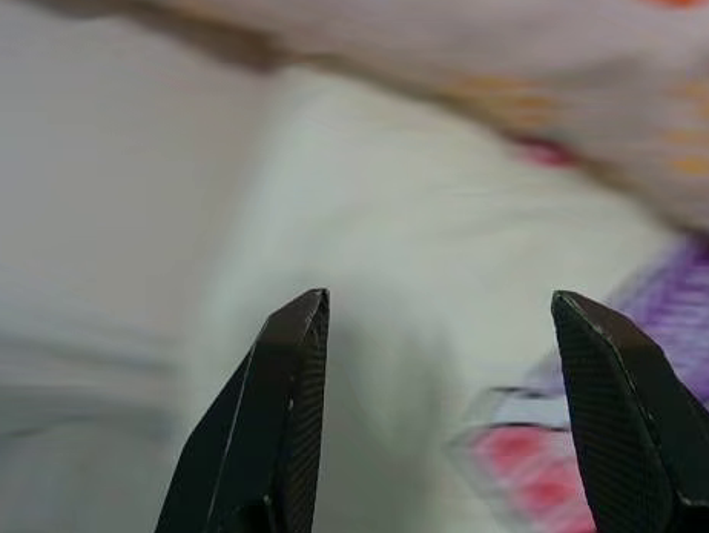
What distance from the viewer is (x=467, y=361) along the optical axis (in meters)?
0.285

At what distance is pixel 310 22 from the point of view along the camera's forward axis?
0.283 meters

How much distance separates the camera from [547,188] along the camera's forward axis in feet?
1.000

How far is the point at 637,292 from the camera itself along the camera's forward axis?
0.296 meters

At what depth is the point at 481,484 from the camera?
0.281 metres

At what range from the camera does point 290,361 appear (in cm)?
8.7

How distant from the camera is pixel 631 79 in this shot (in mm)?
245

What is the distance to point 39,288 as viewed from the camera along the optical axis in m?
0.324

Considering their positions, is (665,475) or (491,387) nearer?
(665,475)

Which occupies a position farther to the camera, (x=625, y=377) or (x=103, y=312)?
(x=103, y=312)

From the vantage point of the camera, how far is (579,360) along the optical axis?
0.328 ft

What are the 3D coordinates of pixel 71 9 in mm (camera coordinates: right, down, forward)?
(-166, -151, 362)

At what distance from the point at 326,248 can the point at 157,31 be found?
177 mm

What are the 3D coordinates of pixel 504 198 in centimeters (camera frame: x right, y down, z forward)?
(7.5, -3.4, 30.2)

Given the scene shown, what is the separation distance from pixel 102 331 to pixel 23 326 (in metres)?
0.042

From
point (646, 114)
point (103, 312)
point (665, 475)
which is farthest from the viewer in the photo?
point (103, 312)

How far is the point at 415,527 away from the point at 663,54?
231mm

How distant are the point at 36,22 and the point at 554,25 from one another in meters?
0.296

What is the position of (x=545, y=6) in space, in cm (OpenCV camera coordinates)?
(7.8, -10.5, 24.0)

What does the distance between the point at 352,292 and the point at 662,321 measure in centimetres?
15.2

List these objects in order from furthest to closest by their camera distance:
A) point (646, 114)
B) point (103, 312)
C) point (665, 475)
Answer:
point (103, 312)
point (646, 114)
point (665, 475)

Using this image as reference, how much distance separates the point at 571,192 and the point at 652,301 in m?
0.067
